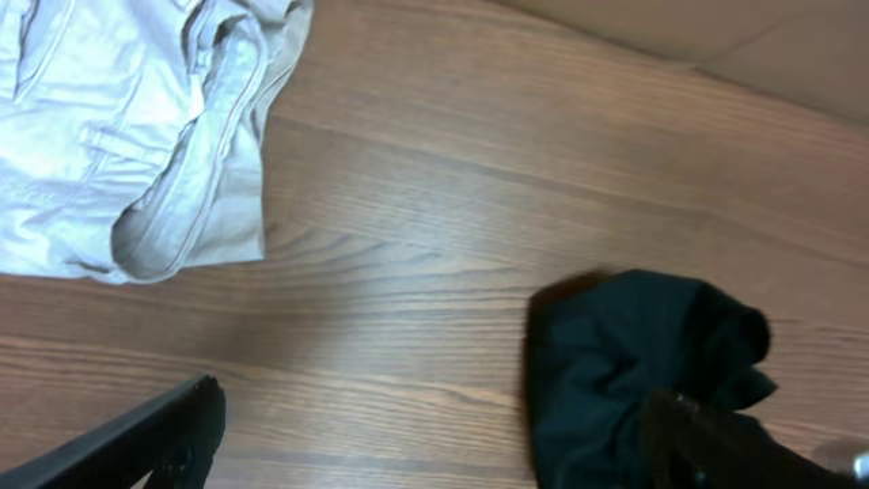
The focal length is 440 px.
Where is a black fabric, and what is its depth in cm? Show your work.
Pixel: (653, 332)
Endpoints: (527, 379), (767, 379)
Size in pixels = 767 - 527 = 240 px
Physical size ≈ 20.4 cm
Distance from the camera = focal length · physical size / size in pixels = 440 · 20.4 / 240 = 37.4 cm
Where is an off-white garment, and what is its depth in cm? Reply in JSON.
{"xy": [143, 82], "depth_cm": 32.6}
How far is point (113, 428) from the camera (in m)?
0.07
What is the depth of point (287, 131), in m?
0.38
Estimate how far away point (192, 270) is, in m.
0.36
